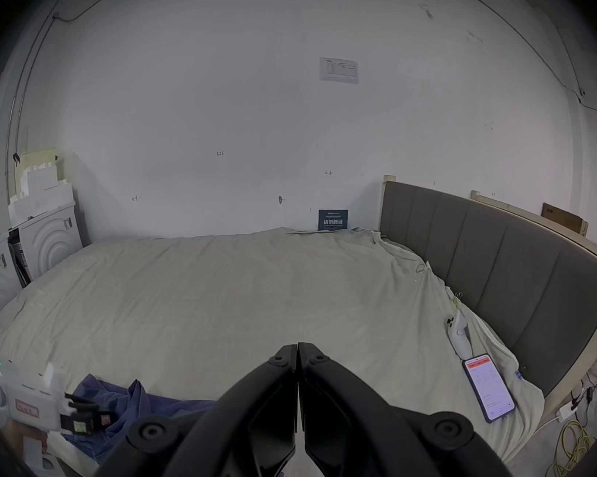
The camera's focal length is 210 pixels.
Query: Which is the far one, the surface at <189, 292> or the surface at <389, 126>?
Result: the surface at <389, 126>
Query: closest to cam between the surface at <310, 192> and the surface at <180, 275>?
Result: the surface at <180, 275>
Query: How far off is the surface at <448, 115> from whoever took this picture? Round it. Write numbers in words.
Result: one hundred three centimetres
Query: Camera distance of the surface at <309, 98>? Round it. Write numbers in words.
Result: one hundred centimetres
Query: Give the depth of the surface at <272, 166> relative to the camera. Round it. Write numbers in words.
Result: one hundred twelve centimetres
